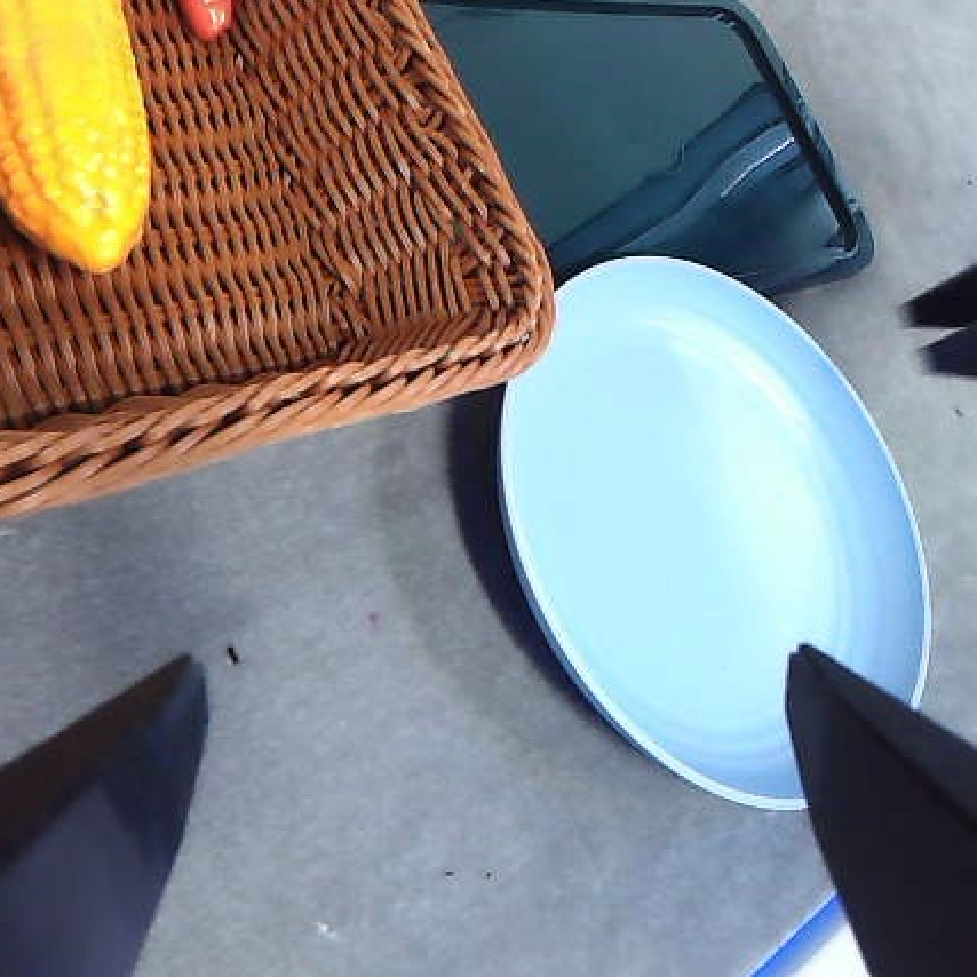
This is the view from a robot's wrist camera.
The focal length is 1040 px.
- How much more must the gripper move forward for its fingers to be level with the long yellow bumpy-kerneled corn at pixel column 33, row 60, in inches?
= 6.5
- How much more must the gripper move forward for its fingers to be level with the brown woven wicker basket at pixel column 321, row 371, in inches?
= 5.4
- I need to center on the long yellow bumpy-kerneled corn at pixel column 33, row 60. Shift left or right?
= left
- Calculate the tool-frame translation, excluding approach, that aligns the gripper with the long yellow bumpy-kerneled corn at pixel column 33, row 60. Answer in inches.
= left 4.5, then up 2.6
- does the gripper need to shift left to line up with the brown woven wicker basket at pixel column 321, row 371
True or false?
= True.
